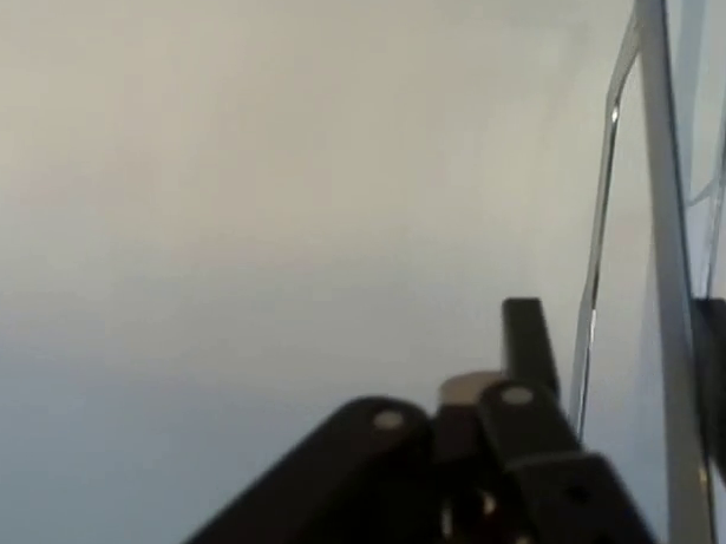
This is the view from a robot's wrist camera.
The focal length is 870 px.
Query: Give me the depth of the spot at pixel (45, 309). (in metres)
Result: 0.490
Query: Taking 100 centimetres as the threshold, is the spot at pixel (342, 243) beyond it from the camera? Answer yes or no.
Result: No.
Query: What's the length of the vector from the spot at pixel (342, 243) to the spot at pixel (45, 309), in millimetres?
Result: 166
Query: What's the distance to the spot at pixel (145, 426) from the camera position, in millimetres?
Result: 480
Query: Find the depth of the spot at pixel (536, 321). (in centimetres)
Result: 15.3
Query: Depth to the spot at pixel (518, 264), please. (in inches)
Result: 17.9
